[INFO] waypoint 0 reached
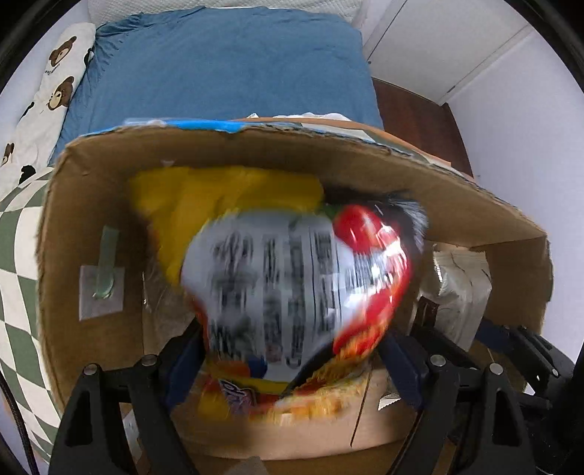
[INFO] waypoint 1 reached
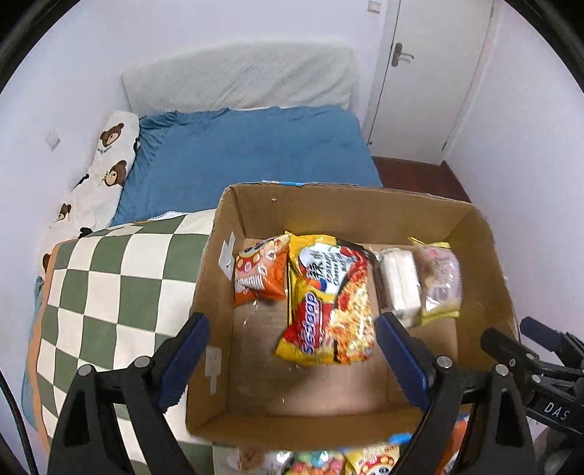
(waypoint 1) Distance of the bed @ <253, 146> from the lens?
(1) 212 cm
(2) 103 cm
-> 2
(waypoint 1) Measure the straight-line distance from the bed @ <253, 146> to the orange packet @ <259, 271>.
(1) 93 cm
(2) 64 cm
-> 1
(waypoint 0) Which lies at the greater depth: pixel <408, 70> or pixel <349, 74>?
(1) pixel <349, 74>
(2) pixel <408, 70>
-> 2
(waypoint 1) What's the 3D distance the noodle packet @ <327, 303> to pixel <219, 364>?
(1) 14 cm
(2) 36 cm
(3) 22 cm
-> 1
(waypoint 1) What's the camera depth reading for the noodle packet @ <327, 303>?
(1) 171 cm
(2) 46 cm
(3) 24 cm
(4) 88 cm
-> 3
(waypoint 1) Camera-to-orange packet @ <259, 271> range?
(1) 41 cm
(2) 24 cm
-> 2
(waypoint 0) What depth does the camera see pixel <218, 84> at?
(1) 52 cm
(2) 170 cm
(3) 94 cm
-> 1
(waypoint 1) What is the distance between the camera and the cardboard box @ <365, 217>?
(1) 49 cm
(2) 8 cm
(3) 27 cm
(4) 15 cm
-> 3
